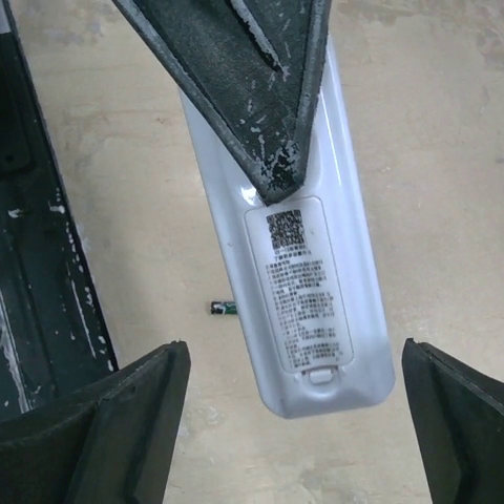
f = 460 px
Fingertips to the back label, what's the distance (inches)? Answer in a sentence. It measures 0.7 inches.
